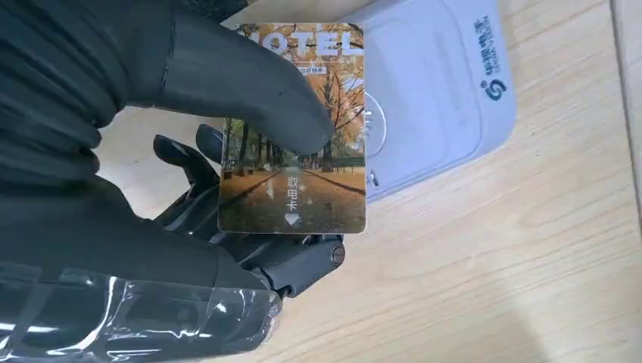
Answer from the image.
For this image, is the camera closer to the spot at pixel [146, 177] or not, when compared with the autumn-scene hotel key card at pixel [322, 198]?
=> No
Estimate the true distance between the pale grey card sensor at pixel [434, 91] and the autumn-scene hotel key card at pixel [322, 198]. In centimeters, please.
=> Roughly 6.6 cm
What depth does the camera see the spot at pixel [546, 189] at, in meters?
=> Roughly 0.197 m
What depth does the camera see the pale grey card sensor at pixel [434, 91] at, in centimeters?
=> Roughly 13.4 cm
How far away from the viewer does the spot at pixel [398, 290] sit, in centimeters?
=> Roughly 22.6 cm
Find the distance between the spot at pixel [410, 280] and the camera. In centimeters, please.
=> Roughly 22.3 cm
